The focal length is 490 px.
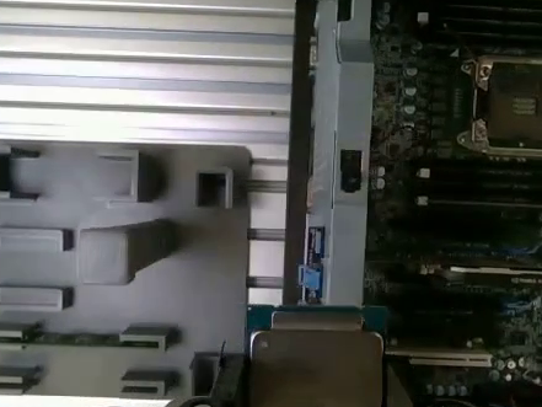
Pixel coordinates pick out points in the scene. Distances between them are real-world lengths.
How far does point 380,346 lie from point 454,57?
29.4cm

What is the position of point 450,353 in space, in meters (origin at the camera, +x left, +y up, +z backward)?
(-0.138, -0.115, -0.365)

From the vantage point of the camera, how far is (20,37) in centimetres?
39.9

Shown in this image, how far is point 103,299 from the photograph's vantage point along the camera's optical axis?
39.2 centimetres

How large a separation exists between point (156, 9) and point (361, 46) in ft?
0.742

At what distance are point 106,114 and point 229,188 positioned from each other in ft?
0.419

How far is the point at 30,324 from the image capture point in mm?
390

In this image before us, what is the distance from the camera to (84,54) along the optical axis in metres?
0.399

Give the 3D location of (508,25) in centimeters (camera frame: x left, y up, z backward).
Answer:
(-18.4, 13.8, -37.7)

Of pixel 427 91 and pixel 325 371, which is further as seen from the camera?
pixel 427 91

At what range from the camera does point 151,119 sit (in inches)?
15.70

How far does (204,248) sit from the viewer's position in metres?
0.392

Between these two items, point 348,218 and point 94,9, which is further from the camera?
point 94,9

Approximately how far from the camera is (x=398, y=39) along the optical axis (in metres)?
0.377

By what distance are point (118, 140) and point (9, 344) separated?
0.592 feet

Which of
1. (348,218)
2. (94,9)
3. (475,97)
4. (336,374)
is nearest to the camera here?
(336,374)

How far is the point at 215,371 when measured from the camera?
14.98 inches
